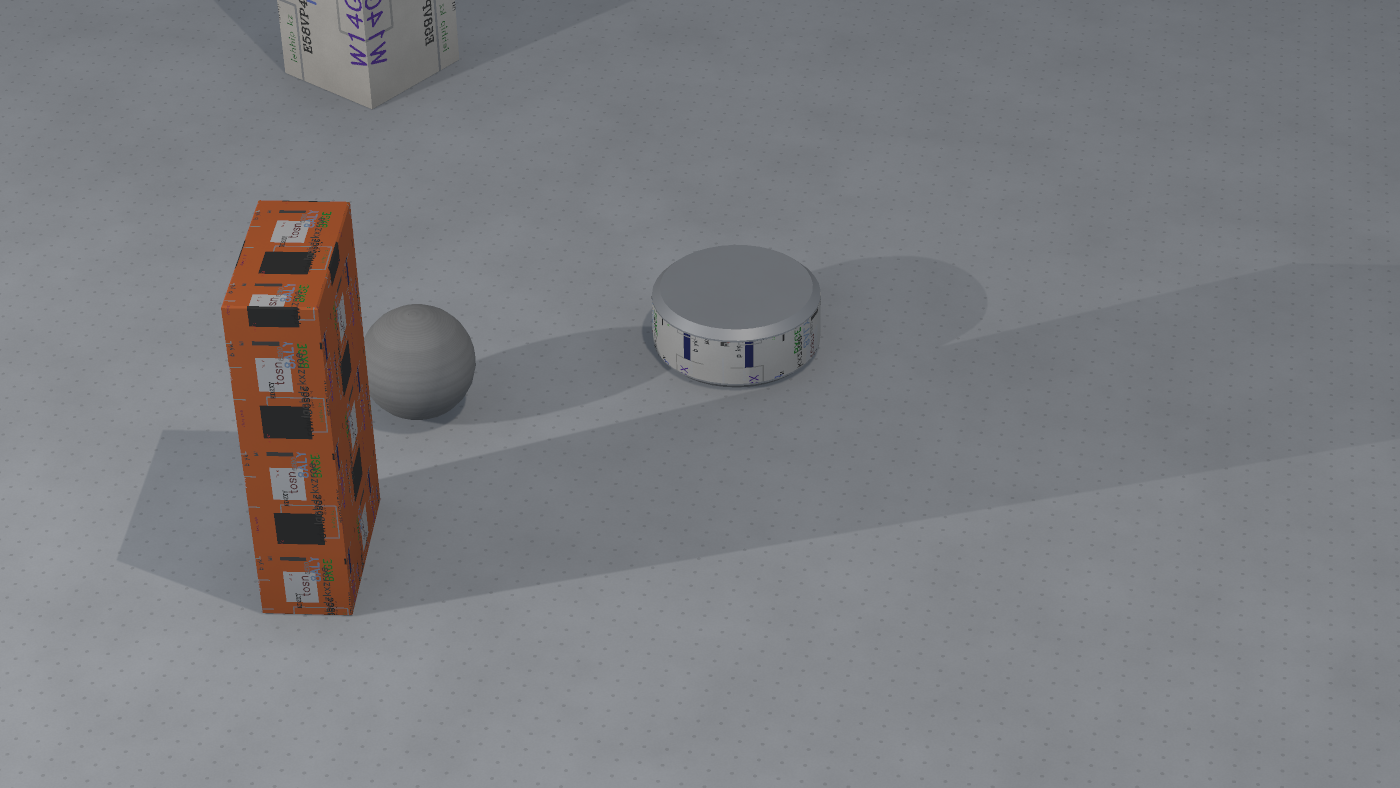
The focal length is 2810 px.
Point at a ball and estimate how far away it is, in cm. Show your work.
Location: (418, 361)
Endpoints: (415, 304), (426, 418)
Span in the image = √((426 - 415)² + (418 - 304)²) = 115 px
Actual span ≈ 5.5 cm
Distance = focal length × actual span / span in the image = 2810 × 5.5 / 115 = 134.4 cm
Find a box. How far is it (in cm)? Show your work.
Location: (303, 405)
Endpoints: (280, 201), (322, 614)
Span in the image = √((322 - 280)² + (614 - 201)²) = 415 px
Actual span ≈ 18.6 cm
Distance = focal length × actual span / span in the image = 2810 × 18.6 / 415 = 125.9 cm
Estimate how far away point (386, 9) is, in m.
1.609
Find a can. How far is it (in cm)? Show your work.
Location: (736, 315)
Endpoints: (652, 316), (820, 316)
Span in the image = 820 - 652 = 168 px
Actual span ≈ 8.4 cm
Distance = focal length × actual span / span in the image = 2810 × 8.4 / 168 = 140.5 cm
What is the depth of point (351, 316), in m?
1.243
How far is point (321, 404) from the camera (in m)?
1.193
